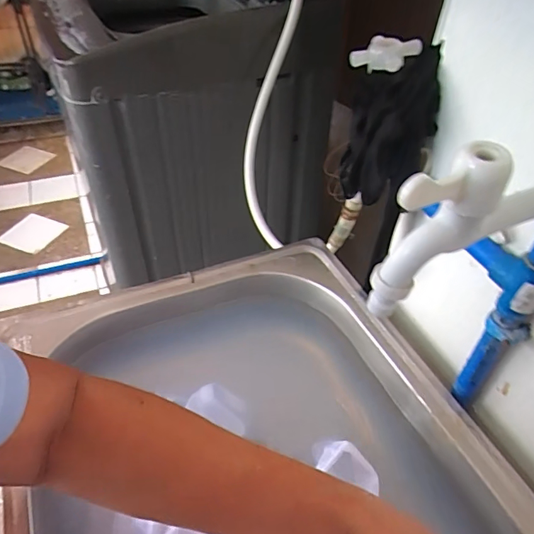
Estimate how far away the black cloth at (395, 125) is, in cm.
44.5
